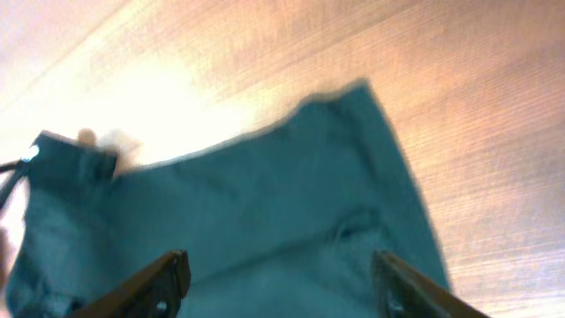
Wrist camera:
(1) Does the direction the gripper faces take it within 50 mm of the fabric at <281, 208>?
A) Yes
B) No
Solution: B
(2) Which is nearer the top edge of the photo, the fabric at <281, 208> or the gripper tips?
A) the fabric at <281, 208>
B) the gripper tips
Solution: A
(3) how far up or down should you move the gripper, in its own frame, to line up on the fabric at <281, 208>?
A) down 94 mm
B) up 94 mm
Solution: A
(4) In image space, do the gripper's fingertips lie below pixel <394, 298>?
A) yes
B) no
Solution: B
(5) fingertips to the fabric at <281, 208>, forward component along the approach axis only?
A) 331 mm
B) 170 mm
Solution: B
